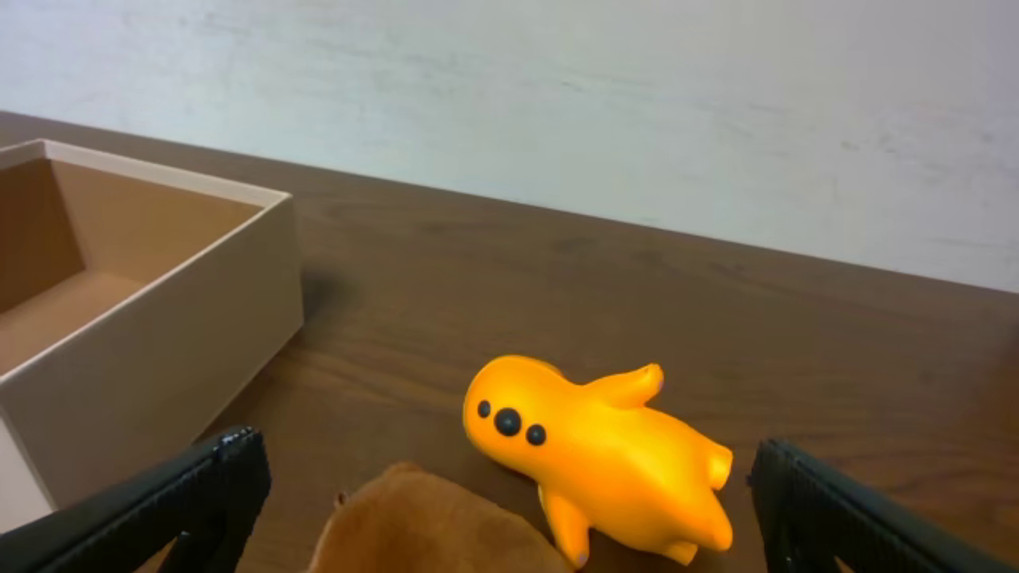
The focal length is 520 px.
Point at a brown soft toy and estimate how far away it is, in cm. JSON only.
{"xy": [411, 526], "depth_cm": 19.5}
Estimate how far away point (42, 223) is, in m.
0.351
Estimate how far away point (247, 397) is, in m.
0.318
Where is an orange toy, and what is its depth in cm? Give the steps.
Pixel: (624, 467)
Edge pixels: (500, 462), (730, 462)
Size in pixels = 730 − 500 = 230 px
Real size ≈ 11.3 cm
Depth = focal length × real size ÷ size in pixels = 520 × 11.3 ÷ 230 = 25.5 cm
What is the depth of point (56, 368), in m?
0.194
